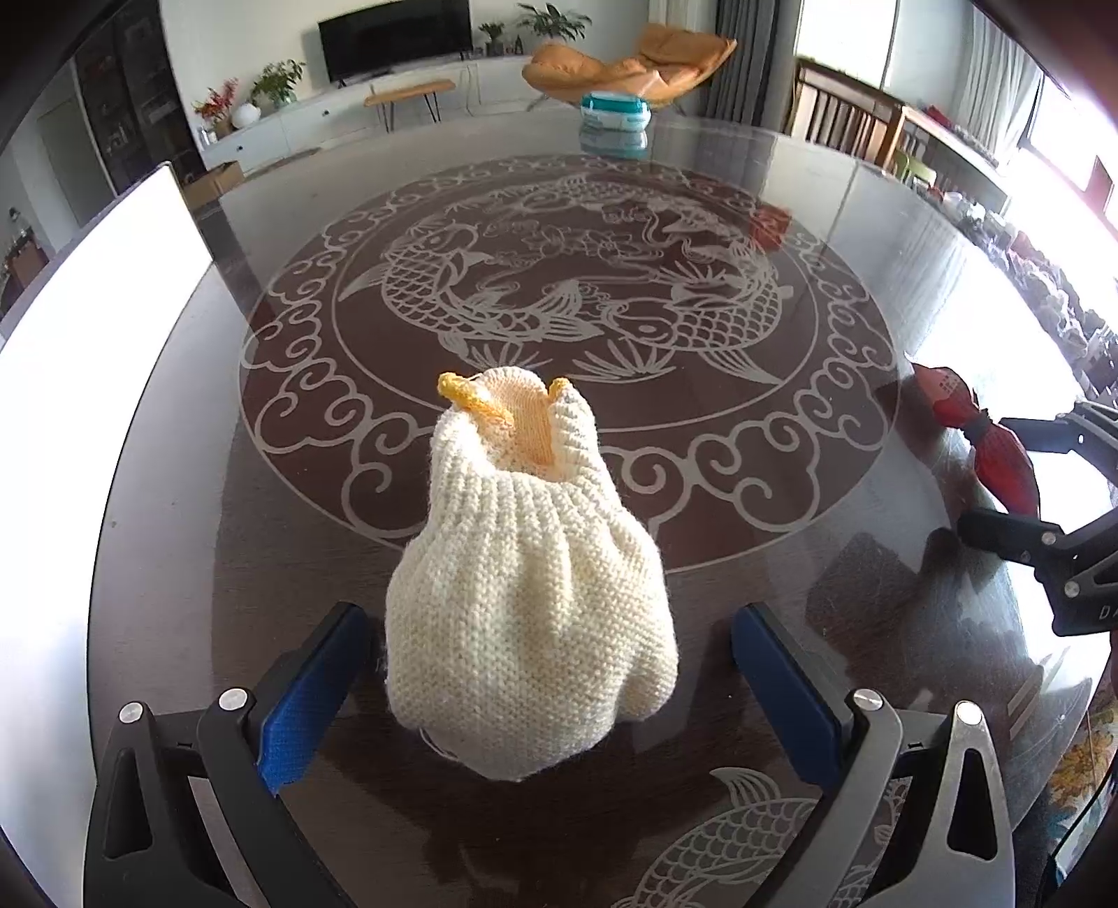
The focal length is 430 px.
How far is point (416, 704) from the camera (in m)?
0.067
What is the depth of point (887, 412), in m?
0.149
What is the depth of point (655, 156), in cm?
27.8
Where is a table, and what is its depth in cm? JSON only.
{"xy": [804, 230], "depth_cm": 22.7}
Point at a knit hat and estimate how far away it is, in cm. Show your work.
Location: (523, 593)
Endpoints: (388, 586), (661, 560)
Apparent span = sqrt((661 - 388)**2 + (586 - 560)**2) = 274 px
Actual span ~ 5.4 cm
Depth = focal length * actual span / apparent span = 430 * 5.4 / 274 = 8.5 cm
